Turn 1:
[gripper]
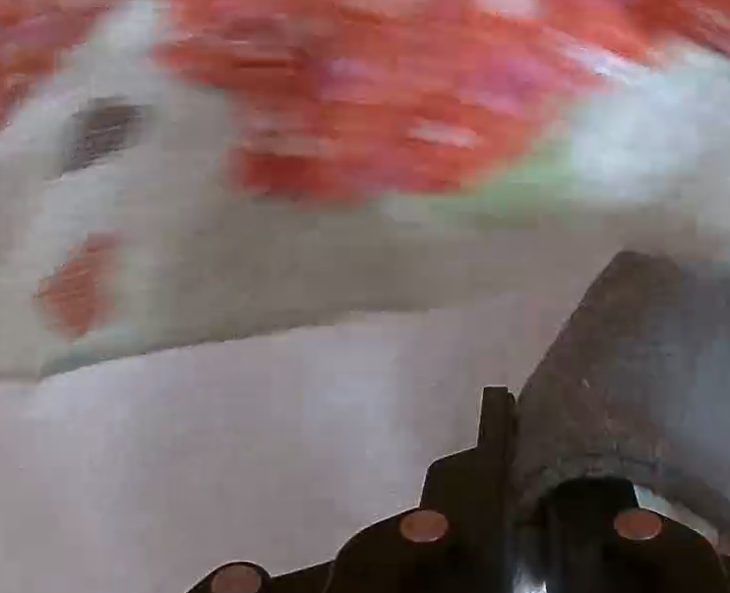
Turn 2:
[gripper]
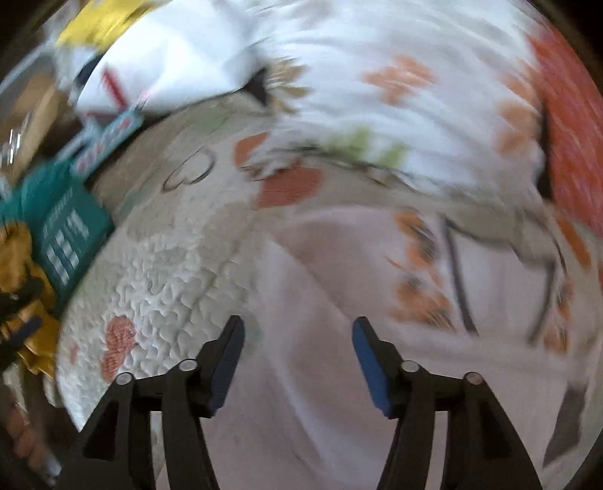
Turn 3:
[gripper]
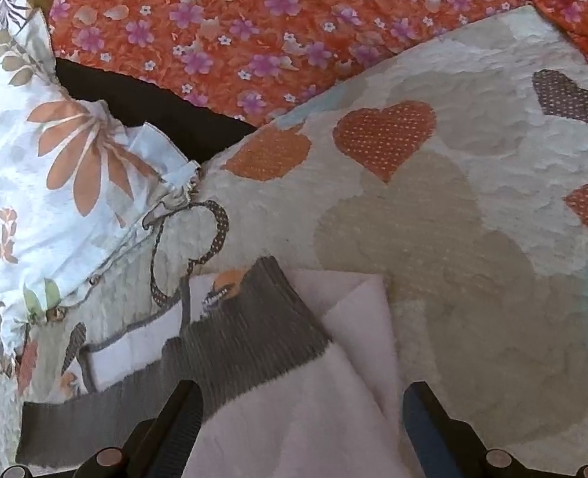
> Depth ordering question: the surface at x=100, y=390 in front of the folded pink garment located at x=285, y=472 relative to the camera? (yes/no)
No.
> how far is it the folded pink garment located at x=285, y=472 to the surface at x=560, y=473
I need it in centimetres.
15 centimetres.
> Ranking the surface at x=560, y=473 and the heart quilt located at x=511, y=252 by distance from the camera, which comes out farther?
The heart quilt located at x=511, y=252.
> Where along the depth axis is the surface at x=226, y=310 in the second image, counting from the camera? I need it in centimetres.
23 centimetres.
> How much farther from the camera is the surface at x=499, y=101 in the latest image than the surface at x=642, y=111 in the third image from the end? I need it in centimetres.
6 centimetres.
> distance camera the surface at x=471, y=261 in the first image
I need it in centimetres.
19 centimetres.
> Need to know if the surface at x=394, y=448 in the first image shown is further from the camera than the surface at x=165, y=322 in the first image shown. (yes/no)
No.
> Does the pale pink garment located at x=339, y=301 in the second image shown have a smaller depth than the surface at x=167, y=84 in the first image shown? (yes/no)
Yes.
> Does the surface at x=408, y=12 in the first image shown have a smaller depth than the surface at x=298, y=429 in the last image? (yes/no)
No.
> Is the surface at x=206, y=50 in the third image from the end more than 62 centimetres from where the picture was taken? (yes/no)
No.
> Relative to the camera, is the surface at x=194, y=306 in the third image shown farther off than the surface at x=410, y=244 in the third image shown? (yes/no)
Yes.
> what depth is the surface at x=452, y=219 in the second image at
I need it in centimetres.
23 centimetres.
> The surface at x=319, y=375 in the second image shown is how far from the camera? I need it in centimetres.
17 centimetres.
